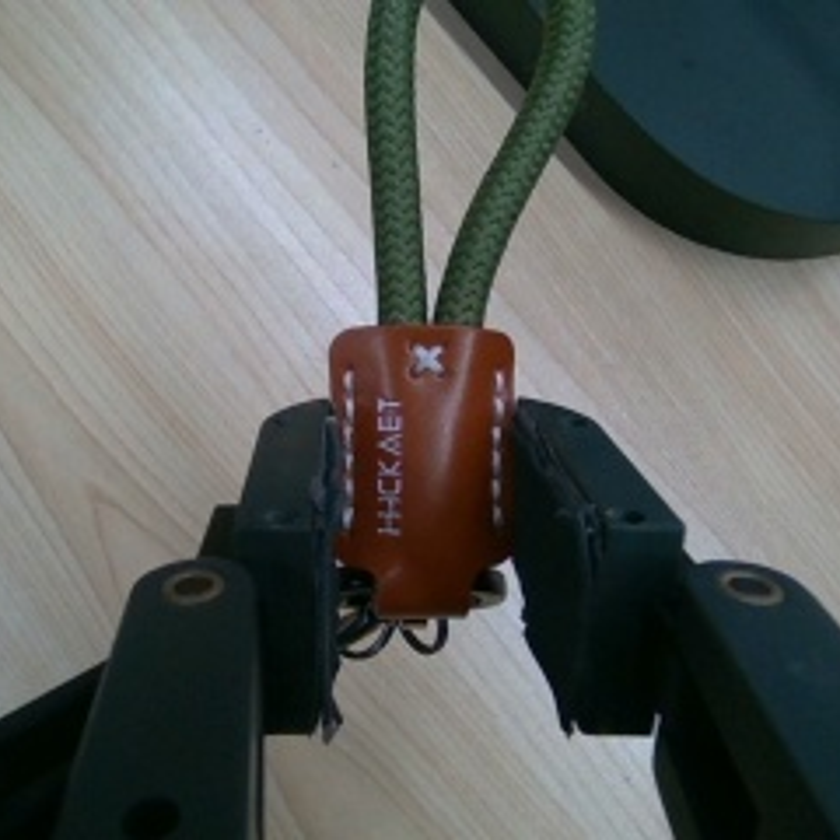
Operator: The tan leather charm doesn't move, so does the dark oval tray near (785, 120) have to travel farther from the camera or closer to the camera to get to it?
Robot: closer
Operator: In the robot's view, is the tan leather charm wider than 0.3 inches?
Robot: yes
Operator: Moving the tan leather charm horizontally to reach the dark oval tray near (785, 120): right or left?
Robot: right
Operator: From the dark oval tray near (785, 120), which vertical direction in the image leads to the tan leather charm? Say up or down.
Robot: down
